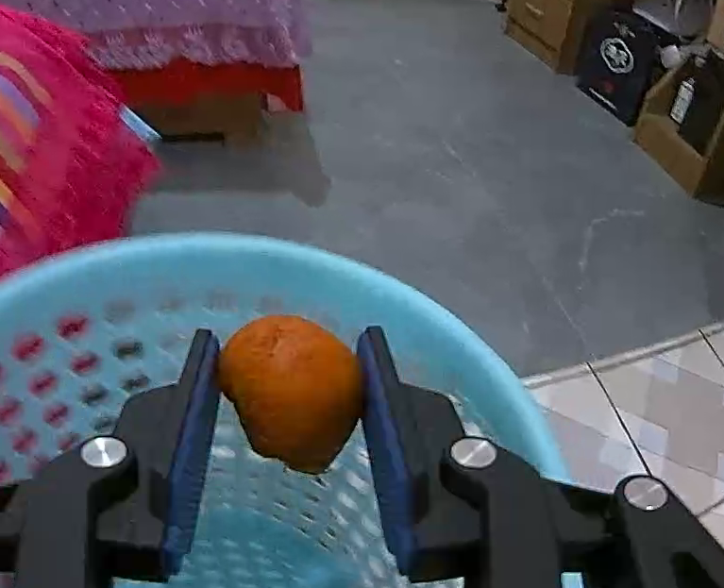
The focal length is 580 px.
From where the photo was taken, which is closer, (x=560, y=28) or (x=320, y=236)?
(x=320, y=236)

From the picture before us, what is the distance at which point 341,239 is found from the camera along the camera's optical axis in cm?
105.2

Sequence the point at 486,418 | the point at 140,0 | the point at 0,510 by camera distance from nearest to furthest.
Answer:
the point at 0,510, the point at 486,418, the point at 140,0

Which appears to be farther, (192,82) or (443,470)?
(192,82)

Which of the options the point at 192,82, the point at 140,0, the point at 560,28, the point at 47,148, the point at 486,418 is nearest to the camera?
the point at 486,418

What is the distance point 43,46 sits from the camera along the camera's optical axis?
0.410 m

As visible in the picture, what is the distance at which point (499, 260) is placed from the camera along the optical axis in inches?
42.19

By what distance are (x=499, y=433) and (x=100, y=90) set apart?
0.455 m

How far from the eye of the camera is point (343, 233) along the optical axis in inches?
42.08

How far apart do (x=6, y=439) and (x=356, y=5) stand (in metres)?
2.219

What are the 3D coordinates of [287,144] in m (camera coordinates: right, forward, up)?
(-0.165, 1.263, 0.332)

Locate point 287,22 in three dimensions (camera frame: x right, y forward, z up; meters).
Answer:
(-0.127, 0.954, 0.483)

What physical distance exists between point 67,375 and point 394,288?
0.154 metres

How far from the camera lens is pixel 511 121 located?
1.509 metres

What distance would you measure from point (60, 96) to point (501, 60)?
1.726 m

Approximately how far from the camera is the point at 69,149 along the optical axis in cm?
40.3

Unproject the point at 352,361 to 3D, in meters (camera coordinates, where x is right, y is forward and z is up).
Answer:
(-0.002, 0.115, -0.013)

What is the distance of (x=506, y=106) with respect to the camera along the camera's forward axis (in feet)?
5.154

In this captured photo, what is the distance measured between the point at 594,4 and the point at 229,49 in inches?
52.87

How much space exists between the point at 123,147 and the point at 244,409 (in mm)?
432

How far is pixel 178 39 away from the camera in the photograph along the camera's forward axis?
945mm

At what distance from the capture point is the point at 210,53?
3.200 feet

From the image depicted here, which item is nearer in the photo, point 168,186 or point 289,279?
point 289,279
